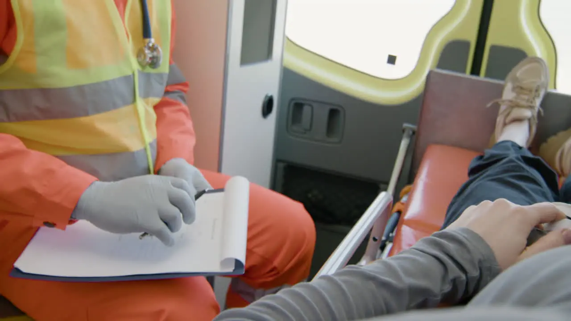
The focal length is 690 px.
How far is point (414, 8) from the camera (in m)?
1.679
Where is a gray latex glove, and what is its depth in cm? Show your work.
Pixel: (138, 205)
Edges: (75, 207), (193, 205)
Apparent size = √((193 − 75)² + (207 − 205)²) = 118 px
True size ≈ 16.1 cm
Distance from the camera = focal length × true size / apparent size = 690 × 16.1 / 118 = 94.1 cm
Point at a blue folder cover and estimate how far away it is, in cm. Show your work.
Pixel: (131, 277)
Edges: (11, 276), (241, 262)
Apparent size = √((241 − 11)² + (276 − 262)²) = 230 px
True size ≈ 30.0 cm
Distance from the camera = focal length × true size / apparent size = 690 × 30.0 / 230 = 90.0 cm
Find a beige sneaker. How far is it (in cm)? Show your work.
Pixel: (522, 96)
Edges: (494, 142), (538, 57)
Apparent size = √((538 − 494)² + (142 − 57)²) = 96 px
True size ≈ 20.9 cm
Distance from the camera = focal length × true size / apparent size = 690 × 20.9 / 96 = 150.2 cm
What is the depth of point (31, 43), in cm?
93.2
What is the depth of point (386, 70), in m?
1.775
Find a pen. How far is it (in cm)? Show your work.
Pixel: (195, 200)
Edges: (138, 239), (208, 188)
Apparent size = √((208 − 138)² + (239 − 188)²) = 87 px
True size ≈ 13.1 cm
Distance from the camera = focal length × true size / apparent size = 690 × 13.1 / 87 = 103.9 cm
